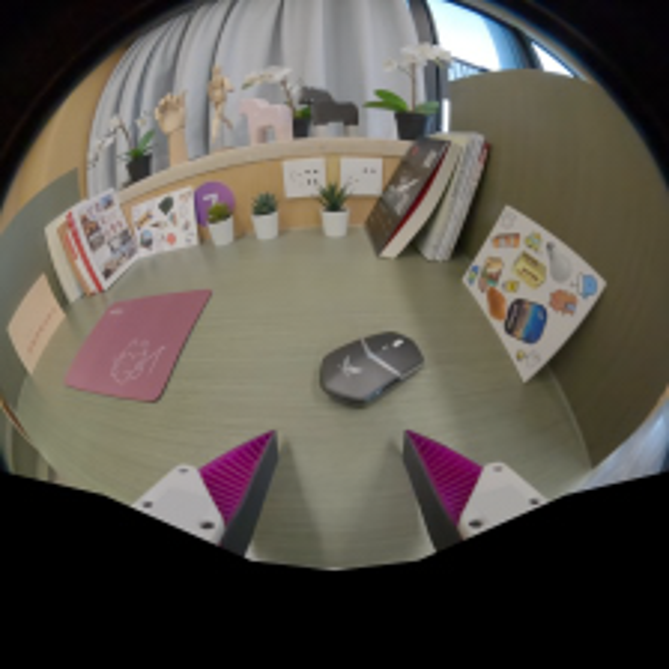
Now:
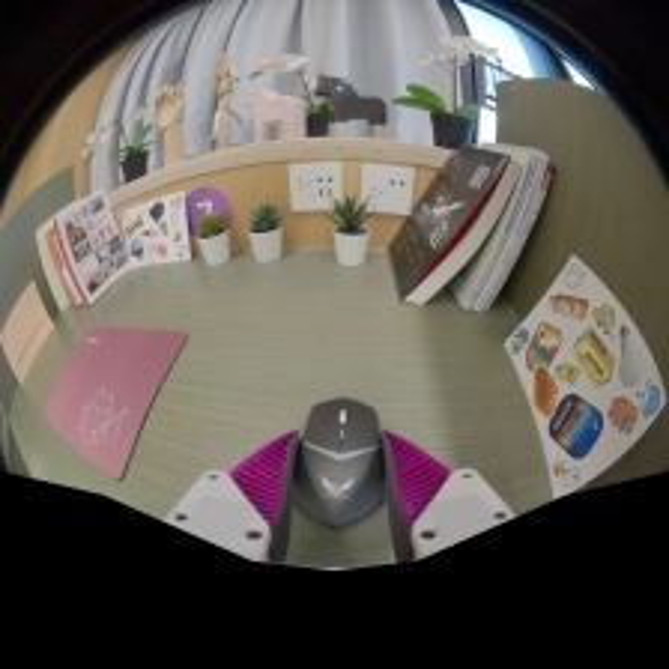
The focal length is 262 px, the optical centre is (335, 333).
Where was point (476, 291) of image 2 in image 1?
[435, 244]
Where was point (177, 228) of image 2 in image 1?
[186, 218]
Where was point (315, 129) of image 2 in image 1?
[299, 130]
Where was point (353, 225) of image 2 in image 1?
[336, 204]
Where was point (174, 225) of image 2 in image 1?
[183, 215]
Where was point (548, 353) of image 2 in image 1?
[494, 277]
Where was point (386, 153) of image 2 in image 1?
[359, 148]
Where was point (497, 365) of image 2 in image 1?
[456, 292]
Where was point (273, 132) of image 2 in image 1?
[264, 135]
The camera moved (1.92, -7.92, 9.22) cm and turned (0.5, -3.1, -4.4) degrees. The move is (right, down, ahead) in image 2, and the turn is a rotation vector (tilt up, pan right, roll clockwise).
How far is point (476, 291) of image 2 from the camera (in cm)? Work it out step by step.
Same point in image 1: (435, 244)
Lens distortion: too large to triangulate
Depth by eye ≈ 31.2 cm
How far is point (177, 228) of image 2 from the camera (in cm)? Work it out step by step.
Same point in image 1: (186, 218)
Lens distortion: too large to triangulate
Depth by eye ≈ 43.7 cm
